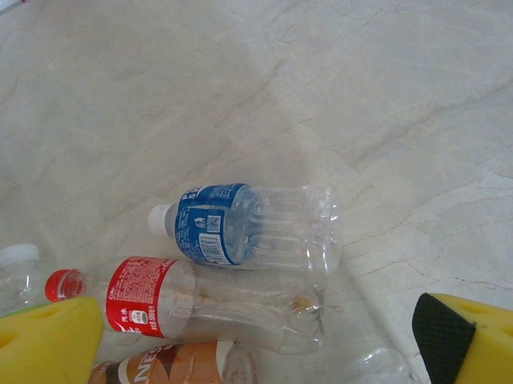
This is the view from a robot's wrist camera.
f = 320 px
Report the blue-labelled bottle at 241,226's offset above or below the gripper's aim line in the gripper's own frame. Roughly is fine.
You'd move 0.05 metres down.
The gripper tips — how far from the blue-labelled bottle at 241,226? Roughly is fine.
0.13 metres, roughly.
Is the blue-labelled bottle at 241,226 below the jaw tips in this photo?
No.
